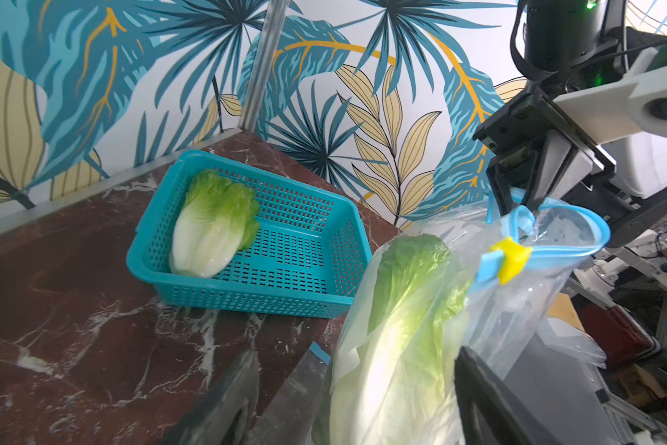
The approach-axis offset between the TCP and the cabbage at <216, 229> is 285 millimetres.
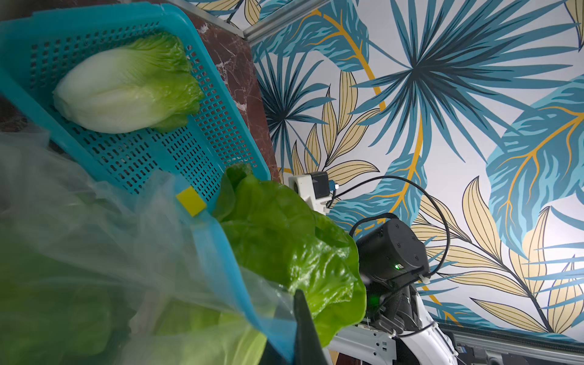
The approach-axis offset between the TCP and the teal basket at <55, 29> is 183 millimetres.
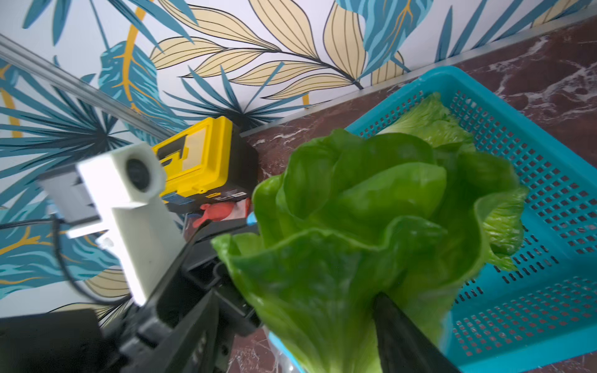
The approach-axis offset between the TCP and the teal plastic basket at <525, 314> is 105 millimetres.
